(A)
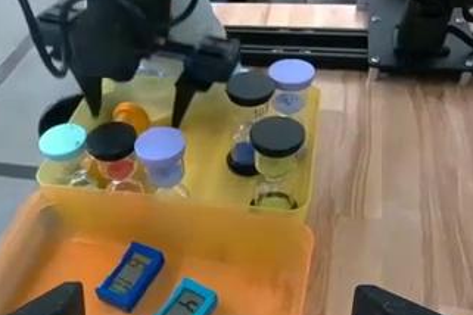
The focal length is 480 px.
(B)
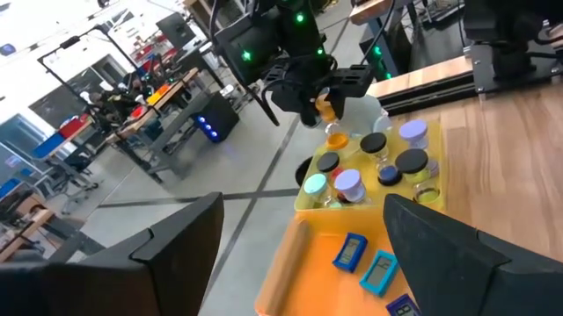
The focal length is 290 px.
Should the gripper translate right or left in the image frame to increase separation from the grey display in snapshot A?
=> right
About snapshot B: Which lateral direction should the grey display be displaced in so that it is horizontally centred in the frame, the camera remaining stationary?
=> left
